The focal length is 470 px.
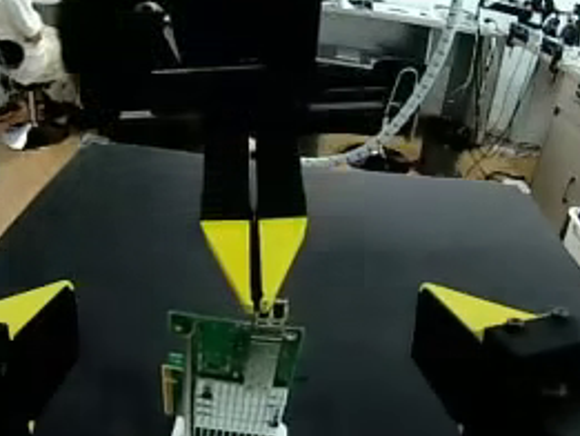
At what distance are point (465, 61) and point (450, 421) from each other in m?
2.563

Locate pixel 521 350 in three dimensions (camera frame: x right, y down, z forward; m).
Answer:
(0.040, 0.025, 0.073)

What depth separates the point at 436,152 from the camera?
248.4cm

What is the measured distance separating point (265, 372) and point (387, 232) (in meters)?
0.364

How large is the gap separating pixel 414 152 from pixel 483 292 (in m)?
2.155

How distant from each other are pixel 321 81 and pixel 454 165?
242.7 cm

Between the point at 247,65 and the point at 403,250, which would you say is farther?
the point at 403,250

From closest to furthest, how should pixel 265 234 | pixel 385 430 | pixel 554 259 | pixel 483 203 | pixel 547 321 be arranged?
pixel 547 321 → pixel 265 234 → pixel 385 430 → pixel 554 259 → pixel 483 203

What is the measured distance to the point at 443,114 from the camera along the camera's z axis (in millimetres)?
2740

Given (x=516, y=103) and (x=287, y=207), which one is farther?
(x=516, y=103)

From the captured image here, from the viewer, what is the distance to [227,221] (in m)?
0.201

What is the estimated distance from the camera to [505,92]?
249.7 cm

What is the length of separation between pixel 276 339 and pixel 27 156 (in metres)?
2.199

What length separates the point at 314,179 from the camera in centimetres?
65.3

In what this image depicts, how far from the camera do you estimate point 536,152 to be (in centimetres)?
263.5

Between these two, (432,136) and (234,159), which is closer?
(234,159)

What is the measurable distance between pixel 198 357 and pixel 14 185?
1.933 metres

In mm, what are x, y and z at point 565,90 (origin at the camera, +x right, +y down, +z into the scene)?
(1246, -497, 1774)

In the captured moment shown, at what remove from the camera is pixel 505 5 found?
2.141 metres

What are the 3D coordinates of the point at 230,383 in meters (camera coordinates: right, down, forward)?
(-0.029, 0.088, 0.235)

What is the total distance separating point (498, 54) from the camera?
2.391 m

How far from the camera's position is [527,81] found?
95.81 inches

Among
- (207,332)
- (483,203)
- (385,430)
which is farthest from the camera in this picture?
(483,203)
